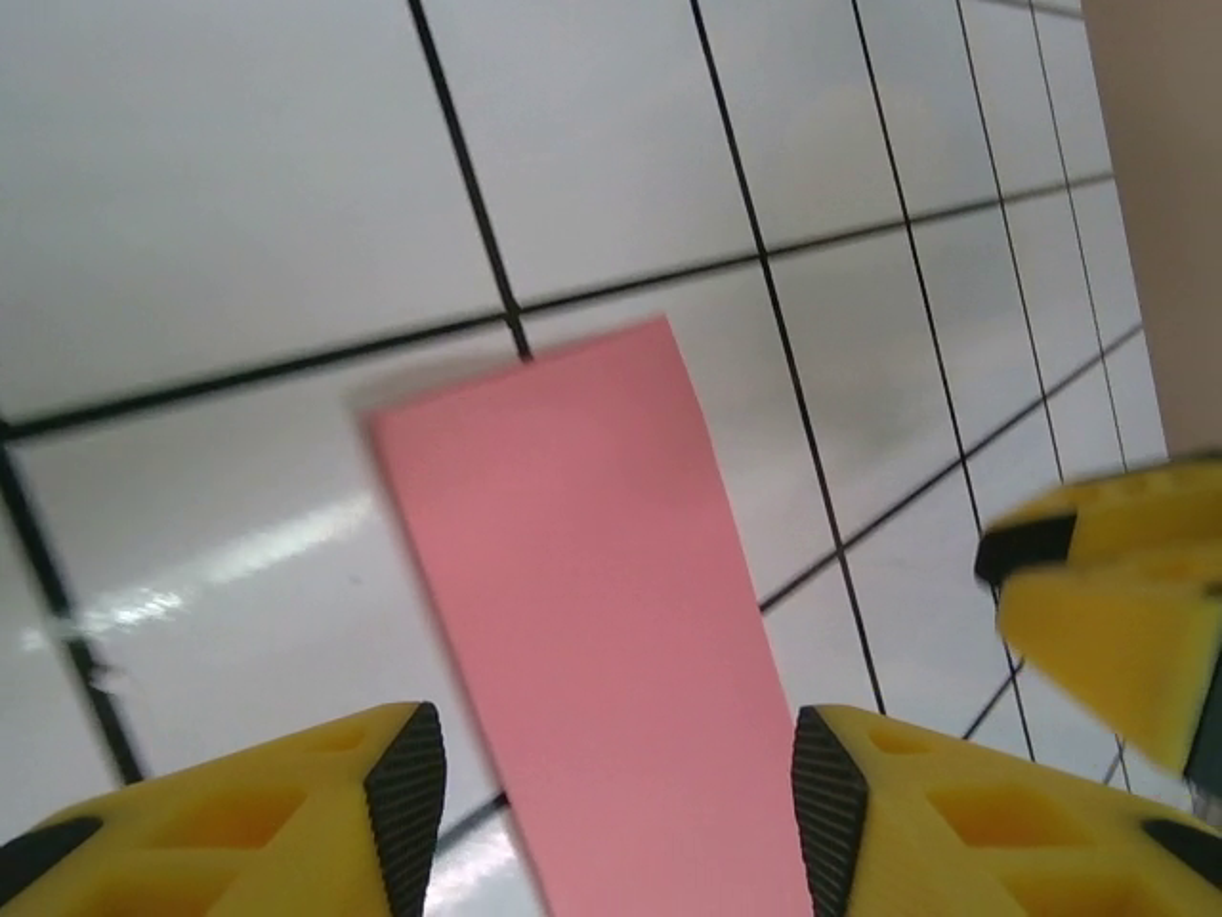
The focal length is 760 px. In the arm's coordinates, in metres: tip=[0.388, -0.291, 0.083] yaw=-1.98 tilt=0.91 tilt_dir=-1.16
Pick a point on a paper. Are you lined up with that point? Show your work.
Paper: at (573, 612)
Going straight down, the gripper lands at: (375, 680)
Gap right in the picture ≈ 0.048 m
Gap up in the picture ≈ 0.012 m
Picture right, in the arm's axes = (cos(yaw), sin(yaw)) = (cos(-1.98), sin(-1.98)) = (-0.398, -0.917)
Picture up, in the arm's axes = (-sin(yaw), cos(yaw)) = (0.917, -0.398)
Move = gap right * picture right + gap up * picture up = 0.048 * (-0.398, -0.917) + 0.012 * (0.917, -0.398) = (-0.008, -0.049) m
New position = tip + move = (0.388, -0.291) + (-0.008, -0.049) = (0.380, -0.340) m
Length of the move = sqrt((-0.008)^2 + (-0.049)^2) = 0.050 m
Lined up (within 0.02 m)? 0.050 >= 0.02, so no
